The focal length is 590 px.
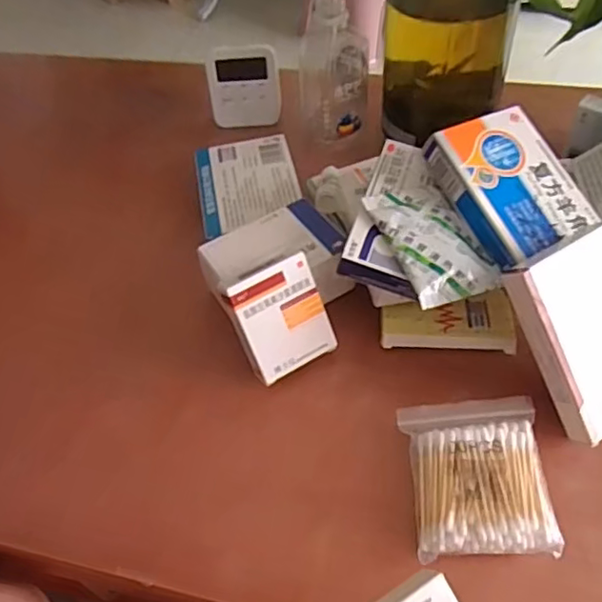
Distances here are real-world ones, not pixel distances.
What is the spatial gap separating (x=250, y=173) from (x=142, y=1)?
5.155 ft

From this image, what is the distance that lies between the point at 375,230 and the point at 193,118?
1.084 ft

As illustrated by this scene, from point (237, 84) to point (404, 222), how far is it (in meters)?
0.304

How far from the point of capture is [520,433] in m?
0.372

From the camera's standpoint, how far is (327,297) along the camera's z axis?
0.455 m

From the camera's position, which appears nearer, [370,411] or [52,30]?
[370,411]

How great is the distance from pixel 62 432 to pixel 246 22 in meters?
1.759

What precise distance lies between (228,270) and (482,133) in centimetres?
21.1

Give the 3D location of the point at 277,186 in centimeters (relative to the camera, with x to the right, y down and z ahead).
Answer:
(-2.2, -10.6, 54.2)

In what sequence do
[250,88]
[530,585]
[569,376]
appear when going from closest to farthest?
[530,585], [569,376], [250,88]

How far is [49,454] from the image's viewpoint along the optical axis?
40.9cm

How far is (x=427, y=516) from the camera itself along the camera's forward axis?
0.348 m

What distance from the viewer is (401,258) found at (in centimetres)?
39.7

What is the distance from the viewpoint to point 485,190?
40.6 cm

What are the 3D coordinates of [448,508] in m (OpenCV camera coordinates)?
(0.087, 0.122, 0.346)

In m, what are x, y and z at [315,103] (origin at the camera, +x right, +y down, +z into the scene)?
(0.015, -0.195, 0.577)

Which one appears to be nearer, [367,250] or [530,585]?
[530,585]

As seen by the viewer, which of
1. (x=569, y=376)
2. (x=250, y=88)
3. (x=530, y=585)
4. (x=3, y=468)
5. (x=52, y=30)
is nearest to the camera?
(x=530, y=585)

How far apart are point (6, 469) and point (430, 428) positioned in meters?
0.290

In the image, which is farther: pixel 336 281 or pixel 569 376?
pixel 336 281

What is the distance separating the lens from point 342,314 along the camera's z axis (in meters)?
0.461

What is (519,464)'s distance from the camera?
358 mm

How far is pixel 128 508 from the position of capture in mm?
371
